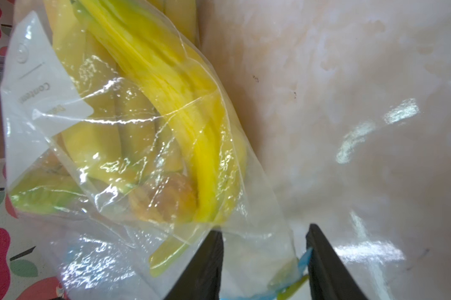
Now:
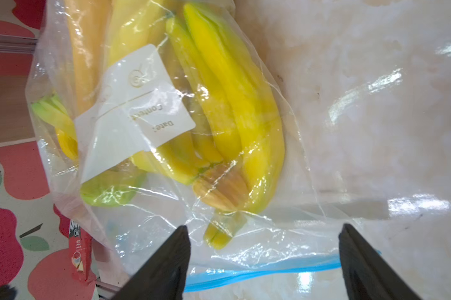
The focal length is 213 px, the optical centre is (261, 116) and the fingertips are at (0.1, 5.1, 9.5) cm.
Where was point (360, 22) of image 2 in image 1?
[337, 6]
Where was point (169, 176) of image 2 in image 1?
[102, 181]
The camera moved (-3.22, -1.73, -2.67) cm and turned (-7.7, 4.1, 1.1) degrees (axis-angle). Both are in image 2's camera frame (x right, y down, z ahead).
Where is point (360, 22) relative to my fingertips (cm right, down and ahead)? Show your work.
In image 1: (337, 6)
Lens distortion: small
Without the rotation = (337, 6) rotated by (7.7, -4.1, -1.1) degrees = (323, -31)
Parallax in y = -31 - 22 = -53 px
Pixels from centre = -31 - 116 = -147 px
Depth = (focal length * move down - pixels from centre * move ahead) / parallax = (213 * (-1.73) - (-147) * (-2.67)) / (-53) = (-368.49 - 392.49) / (-53) = -760.98 / (-53) = 14.4 cm
Right of the camera: about 6.6 cm
Down from the camera: about -5.8 cm
From the fingertips = (right, down, depth) - fingertips = (6.6, -5.8, 14.4) - (0.1, 5.1, 9.5) = (6.5, -10.9, 4.9) cm
Between the fingers? no
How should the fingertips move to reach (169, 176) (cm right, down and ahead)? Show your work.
In image 1: (102, 181)
Lens distortion: small
Without the rotation = (102, 181) rotated by (7.7, -4.1, -1.1) degrees = (84, 157)
Parallax in x = 84 - 169 = -85 px
Pixels from centre = 84 - 261 = -177 px
Depth = (focal length * move right - pixels from centre * move ahead) / parallax = (213 * (-3.22) - (-177) * (-2.67)) / (-85) = (-685.86 - 472.59) / (-85) = -1158.45 / (-85) = 13.6 cm
Right of the camera: about -5.9 cm
Down from the camera: about 3.6 cm
From the fingertips = (right, down, depth) - fingertips = (-5.9, 3.6, 13.6) - (0.1, 5.1, 9.5) = (-6.0, -1.5, 4.1) cm
Between the fingers? no
